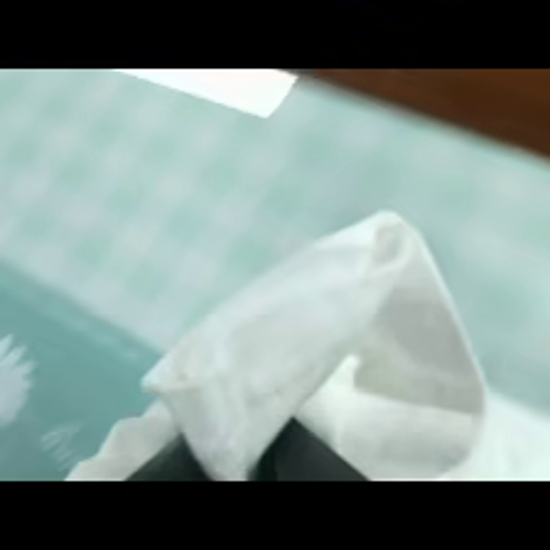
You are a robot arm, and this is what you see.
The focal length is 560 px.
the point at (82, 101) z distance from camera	710 mm.
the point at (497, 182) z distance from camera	570 mm.
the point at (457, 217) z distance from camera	563 mm.
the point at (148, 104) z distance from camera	689 mm.
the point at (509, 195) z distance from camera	562 mm.
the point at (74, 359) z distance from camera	595 mm.
